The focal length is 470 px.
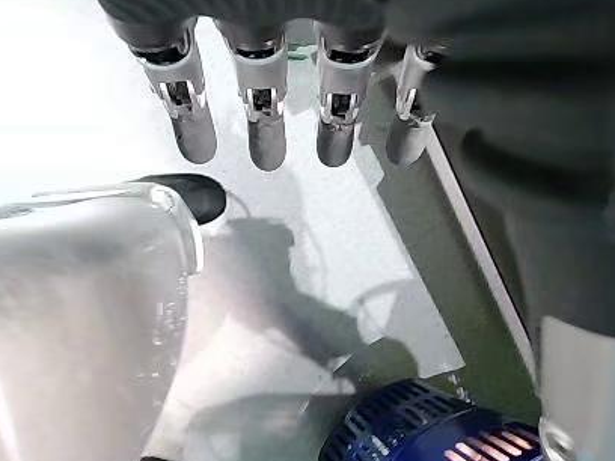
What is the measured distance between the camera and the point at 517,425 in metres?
0.48

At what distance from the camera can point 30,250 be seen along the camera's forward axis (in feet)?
0.29

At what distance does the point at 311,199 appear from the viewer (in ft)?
2.21

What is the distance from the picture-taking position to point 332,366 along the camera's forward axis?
2.289 ft

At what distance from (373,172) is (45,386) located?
2.076 ft

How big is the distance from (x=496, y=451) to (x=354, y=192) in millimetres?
384

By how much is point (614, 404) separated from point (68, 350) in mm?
105

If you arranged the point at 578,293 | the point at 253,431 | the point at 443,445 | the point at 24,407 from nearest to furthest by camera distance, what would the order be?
the point at 578,293
the point at 24,407
the point at 443,445
the point at 253,431

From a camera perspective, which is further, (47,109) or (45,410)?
(47,109)

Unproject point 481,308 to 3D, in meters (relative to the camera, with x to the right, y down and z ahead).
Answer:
(0.286, 0.131, 0.782)

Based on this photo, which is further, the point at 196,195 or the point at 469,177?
the point at 196,195

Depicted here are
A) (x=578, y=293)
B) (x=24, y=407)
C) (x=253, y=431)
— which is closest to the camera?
(x=578, y=293)

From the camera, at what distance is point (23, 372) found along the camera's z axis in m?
0.08

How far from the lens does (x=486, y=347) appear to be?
0.79 meters

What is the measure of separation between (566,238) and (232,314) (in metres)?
0.61

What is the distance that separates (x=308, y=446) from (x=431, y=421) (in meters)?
0.23

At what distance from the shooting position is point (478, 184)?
0.220 feet

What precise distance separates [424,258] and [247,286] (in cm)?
28.0

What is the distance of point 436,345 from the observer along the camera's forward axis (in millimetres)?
758

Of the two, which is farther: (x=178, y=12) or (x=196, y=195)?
(x=196, y=195)

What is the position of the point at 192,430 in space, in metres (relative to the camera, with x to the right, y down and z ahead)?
(-0.162, 0.281, 0.633)

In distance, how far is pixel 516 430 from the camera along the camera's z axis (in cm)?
47.7

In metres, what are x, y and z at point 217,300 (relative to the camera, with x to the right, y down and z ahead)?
(-0.124, 0.097, 0.638)
